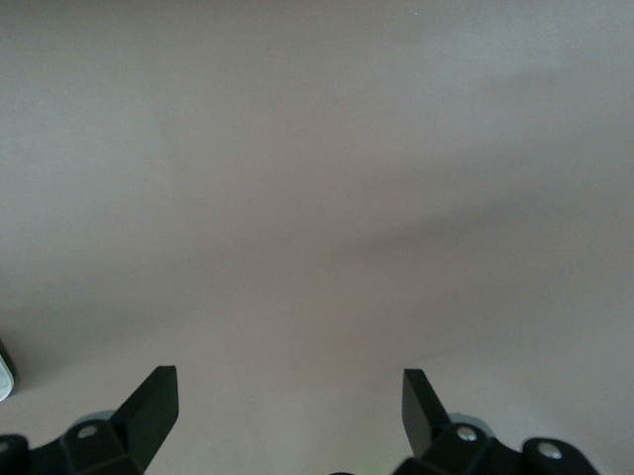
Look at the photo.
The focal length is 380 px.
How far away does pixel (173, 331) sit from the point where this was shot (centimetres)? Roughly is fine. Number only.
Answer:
56
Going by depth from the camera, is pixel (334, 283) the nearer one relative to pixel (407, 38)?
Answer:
no
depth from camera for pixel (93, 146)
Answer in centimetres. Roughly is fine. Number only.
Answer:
48
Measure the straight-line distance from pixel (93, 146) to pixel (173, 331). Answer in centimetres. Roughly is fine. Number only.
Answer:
27
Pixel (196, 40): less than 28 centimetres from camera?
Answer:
no
